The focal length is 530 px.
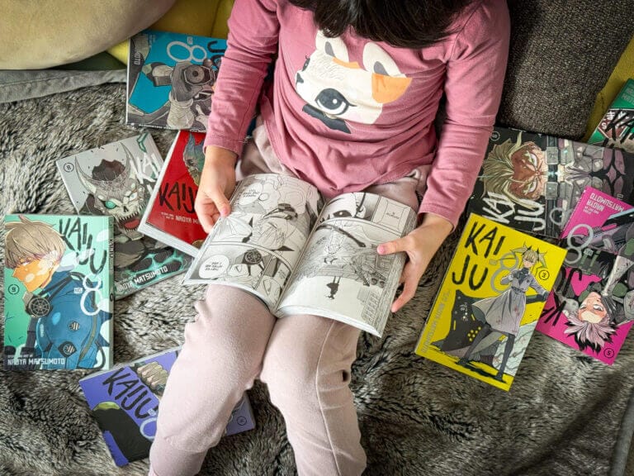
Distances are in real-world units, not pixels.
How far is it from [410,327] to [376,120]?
14.0 inches

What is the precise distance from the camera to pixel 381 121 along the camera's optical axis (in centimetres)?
81

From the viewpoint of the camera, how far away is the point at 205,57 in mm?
977

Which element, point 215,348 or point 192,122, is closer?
point 215,348

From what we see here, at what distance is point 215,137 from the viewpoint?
0.84 meters

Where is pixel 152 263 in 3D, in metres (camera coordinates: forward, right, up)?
(0.93, -0.29, -0.04)

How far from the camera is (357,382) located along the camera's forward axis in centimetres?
90

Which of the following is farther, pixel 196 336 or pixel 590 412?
pixel 590 412

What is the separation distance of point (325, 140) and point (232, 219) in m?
0.19

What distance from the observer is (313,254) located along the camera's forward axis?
0.78m

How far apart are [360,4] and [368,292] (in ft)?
1.19

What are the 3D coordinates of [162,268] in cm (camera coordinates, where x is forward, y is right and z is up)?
(93, -27, -5)

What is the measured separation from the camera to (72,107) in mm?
954

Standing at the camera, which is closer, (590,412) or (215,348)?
(215,348)

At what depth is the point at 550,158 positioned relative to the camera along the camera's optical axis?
0.94 m

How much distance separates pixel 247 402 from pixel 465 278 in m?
0.43

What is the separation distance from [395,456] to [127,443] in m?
0.44

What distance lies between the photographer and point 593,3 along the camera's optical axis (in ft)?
2.55

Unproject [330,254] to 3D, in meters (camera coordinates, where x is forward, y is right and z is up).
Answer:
(0.76, 0.02, -0.02)

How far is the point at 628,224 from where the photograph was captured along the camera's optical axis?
3.02 feet

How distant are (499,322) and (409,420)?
0.74 ft
